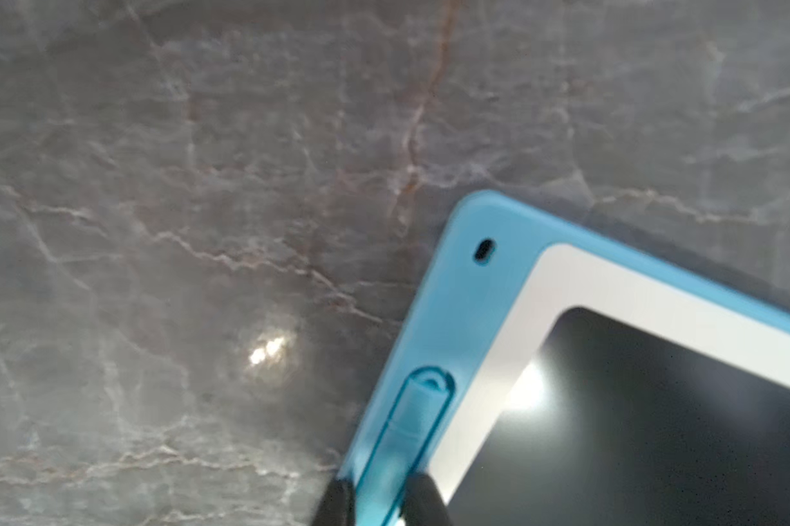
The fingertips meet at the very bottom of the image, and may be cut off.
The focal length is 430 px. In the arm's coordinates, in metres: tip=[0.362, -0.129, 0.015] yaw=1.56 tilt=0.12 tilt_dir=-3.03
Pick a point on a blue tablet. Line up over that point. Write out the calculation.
Blue tablet: at (703, 474)
Spot straight below the gripper: (368, 500)
Error right in the picture: about 0.069 m
Error up in the picture: about 0.010 m
Picture right, in the arm's axes = (cos(yaw), sin(yaw)) = (cos(1.56), sin(1.56)) = (0.011, 1.000)
Picture up, in the arm's axes = (-sin(yaw), cos(yaw)) = (-1.000, 0.011)
Move = error right * picture right + error up * picture up = 0.069 * (0.011, 1.000) + 0.010 * (-1.000, 0.011) = (-0.009, 0.069) m
Goal = tip + move = (0.362, -0.129) + (-0.009, 0.069) = (0.353, -0.060) m
Distance to move = sqrt((-0.009)^2 + 0.069^2) = 0.070 m
Lined up before the move (within 0.02 m)? 0.070 >= 0.02, so no
